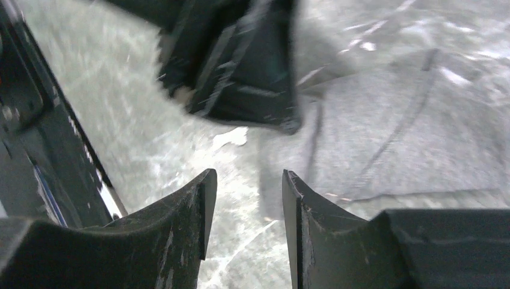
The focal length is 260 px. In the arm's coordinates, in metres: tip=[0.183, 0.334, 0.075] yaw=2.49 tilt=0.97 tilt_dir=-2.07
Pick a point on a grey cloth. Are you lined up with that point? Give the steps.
Grey cloth: pixel (409, 138)
Going straight down, the gripper lands at: (271, 172)
Offset right in the image ≈ 0.104 m
Offset up in the image ≈ 0.025 m
Image right, in the arm's axes = (cos(yaw), sin(yaw)) = (cos(2.49), sin(2.49)) = (-0.795, 0.606)
Image up, in the arm's axes = (-sin(yaw), cos(yaw)) = (-0.606, -0.795)
Move = offset right * image right + offset up * image up = 0.104 * (-0.795, 0.606) + 0.025 * (-0.606, -0.795) = (-0.098, 0.043) m
Goal = tip + move = (0.183, 0.334) + (-0.098, 0.043) = (0.085, 0.377) m
Distance to move = sqrt((-0.098)^2 + 0.043^2) = 0.107 m
Lined up (within 0.02 m)? 0.107 >= 0.02, so no
